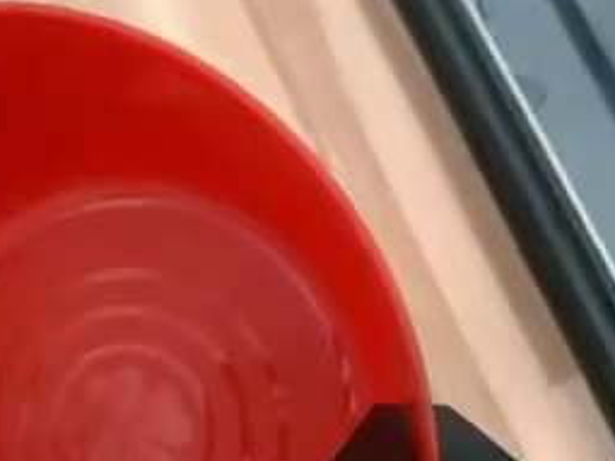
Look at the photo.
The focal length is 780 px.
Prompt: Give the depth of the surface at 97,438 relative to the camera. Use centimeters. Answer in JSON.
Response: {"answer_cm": 14.2}

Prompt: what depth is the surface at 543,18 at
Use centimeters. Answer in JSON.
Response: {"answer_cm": 155.5}

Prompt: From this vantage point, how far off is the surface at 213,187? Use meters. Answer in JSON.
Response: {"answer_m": 0.136}

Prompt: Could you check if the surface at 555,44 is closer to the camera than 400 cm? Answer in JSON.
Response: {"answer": true}

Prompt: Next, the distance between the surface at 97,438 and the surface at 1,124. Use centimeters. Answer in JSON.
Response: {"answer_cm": 5.7}

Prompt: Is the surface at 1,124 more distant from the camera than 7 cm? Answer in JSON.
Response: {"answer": true}

